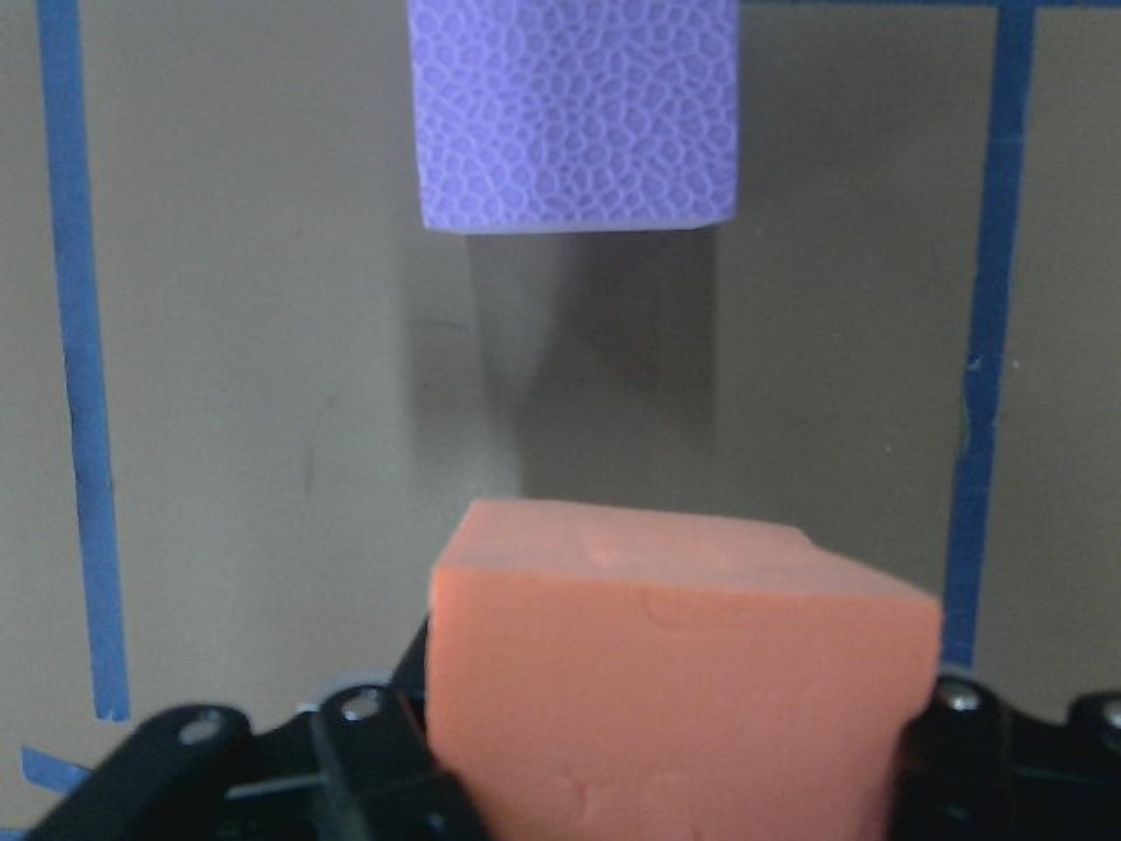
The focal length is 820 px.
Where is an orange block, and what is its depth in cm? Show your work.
Position in the image: (648, 675)
Edge pixels: (428, 671), (934, 671)
Span in pixels = 934 − 428 = 506 px
True span ≈ 6.0 cm
Distance = focal length × true span ÷ span in pixels = 820 × 6.0 ÷ 506 = 9.7 cm
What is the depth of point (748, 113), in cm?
20.8
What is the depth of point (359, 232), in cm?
21.2
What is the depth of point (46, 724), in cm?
23.3
